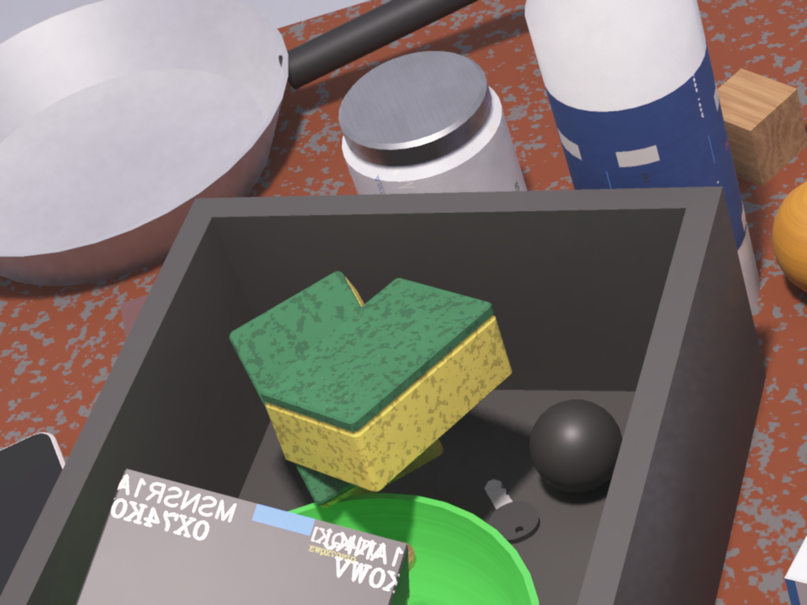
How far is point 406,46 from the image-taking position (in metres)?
1.368

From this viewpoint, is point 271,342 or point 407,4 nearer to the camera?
point 271,342

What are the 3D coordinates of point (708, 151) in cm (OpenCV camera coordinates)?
(14.0, -6.9, 105.4)

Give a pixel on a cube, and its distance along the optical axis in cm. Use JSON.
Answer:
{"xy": [761, 124], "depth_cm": 117.0}

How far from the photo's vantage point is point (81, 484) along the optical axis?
3.223 feet

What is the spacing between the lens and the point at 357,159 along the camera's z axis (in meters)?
1.162

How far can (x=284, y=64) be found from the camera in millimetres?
1307

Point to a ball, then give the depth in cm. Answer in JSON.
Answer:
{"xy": [575, 445], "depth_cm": 103.4}

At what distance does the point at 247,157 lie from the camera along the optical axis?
1.261m

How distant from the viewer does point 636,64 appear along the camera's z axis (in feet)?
3.302

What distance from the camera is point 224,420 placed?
1.107m

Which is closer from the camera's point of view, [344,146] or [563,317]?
[563,317]

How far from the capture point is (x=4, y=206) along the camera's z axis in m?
1.351

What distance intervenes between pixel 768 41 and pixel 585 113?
0.926 ft

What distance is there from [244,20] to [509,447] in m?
0.386

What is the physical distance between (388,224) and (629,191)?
116 millimetres

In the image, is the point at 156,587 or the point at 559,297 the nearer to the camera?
the point at 156,587

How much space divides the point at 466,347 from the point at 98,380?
292 mm

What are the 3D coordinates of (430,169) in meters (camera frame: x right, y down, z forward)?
(0.014, -0.066, 1.142)
